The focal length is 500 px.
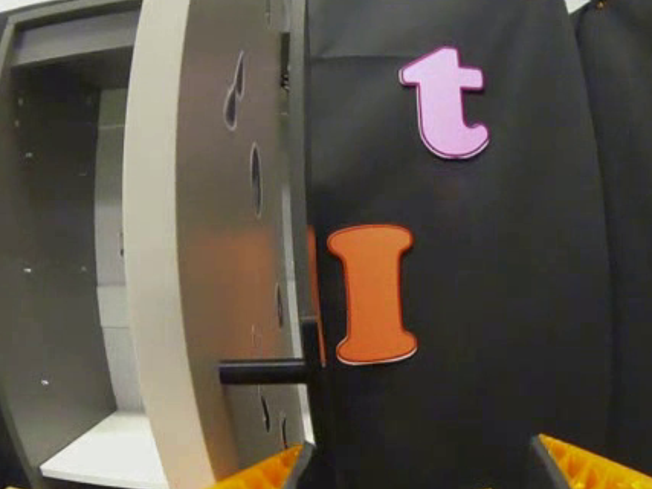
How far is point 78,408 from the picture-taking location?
604 mm

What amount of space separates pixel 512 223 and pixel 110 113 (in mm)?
694

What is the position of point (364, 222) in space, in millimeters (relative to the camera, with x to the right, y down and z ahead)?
(62, -41, 798)

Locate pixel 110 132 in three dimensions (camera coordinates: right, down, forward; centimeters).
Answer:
(-31.5, -17.5, 63.8)

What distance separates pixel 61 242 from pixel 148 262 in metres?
0.582

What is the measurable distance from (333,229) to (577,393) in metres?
0.594

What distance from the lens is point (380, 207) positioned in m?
0.801

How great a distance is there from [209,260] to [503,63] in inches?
34.08

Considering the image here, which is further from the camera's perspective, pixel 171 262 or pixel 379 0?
pixel 379 0

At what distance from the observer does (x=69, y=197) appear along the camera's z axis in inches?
24.28

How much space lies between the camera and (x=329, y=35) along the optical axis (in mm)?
817

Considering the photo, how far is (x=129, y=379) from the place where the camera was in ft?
2.139

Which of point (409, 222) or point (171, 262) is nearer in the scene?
point (171, 262)

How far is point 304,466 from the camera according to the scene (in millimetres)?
135

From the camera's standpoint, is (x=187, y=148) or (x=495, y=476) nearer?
(x=187, y=148)

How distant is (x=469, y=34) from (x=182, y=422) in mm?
931

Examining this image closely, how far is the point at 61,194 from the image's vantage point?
61.3 centimetres

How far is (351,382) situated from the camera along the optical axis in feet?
2.595

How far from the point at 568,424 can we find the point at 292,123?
0.819m

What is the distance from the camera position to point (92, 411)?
24.46 inches

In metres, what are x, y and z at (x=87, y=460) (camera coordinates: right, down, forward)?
(-0.345, 0.336, 0.561)
